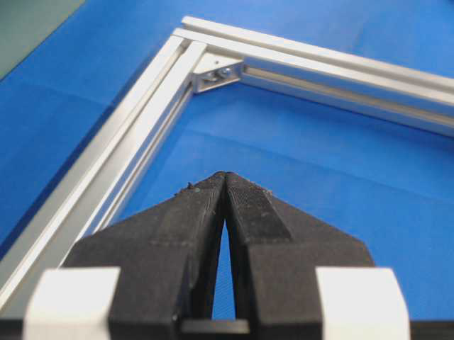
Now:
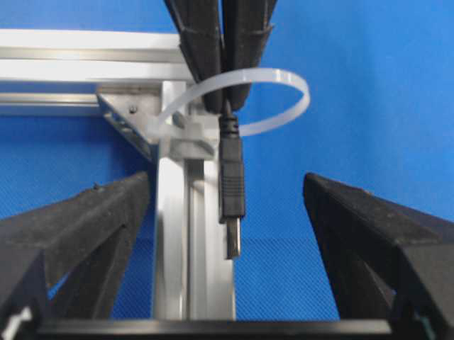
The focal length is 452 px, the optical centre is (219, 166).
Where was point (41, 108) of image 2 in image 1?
[426, 122]
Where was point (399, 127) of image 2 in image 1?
out of view
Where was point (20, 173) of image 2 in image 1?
[412, 157]
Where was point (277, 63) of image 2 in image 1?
out of view
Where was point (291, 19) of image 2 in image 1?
out of view
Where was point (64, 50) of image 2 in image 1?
out of view
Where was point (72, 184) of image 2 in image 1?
[447, 172]
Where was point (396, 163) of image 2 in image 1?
out of view
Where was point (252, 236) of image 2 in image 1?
out of view
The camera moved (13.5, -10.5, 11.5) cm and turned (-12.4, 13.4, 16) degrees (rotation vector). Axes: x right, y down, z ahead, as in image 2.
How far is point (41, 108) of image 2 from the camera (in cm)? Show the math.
Match in image 1: (426, 122)
Lens distortion: small
Corrected for the turn = (426, 122) rotated by (12.4, -13.4, -16) degrees = (285, -14)
Disparity in x = 285 − 41 = 244 px
Pixels from centre = 285 − 219 = 66 px
Depth = (focal length × move right − pixels from centre × move ahead) / disparity = (452 × 13.5 − 66 × 11.5) / 244 = (6102 − 759) / 244 = 5343 / 244 = 21.9 cm
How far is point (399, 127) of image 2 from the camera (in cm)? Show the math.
Match in image 1: out of view, so can't triangulate
Depth ≈ 23.6 cm
